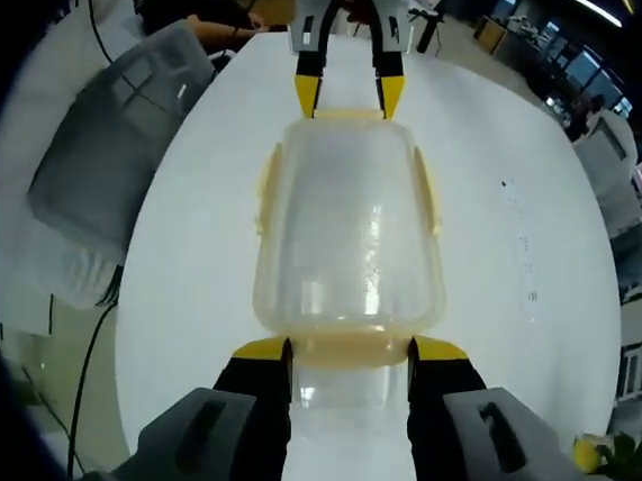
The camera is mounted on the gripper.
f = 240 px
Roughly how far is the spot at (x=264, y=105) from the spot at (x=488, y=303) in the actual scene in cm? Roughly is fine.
roughly 46 centimetres
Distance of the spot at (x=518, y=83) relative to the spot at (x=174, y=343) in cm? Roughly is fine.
roughly 495 centimetres
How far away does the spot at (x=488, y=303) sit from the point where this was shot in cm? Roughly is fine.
roughly 25 centimetres
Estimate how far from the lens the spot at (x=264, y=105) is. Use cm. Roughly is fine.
roughly 35 centimetres
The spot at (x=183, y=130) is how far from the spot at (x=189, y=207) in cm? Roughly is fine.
roughly 16 centimetres
